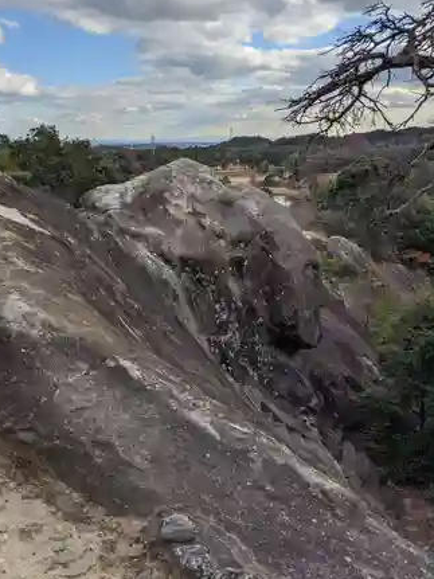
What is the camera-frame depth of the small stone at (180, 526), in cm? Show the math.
Edge pixels: (159, 527), (196, 527)
Physical span across the line of sight ~ 20.7 cm
Span in pixels = 196 - 159 = 37 px
Focal length ~ 820 px
Distance from the camera = focal length * physical span / span in pixels = 820 * 20.7 / 37 = 458.8 cm
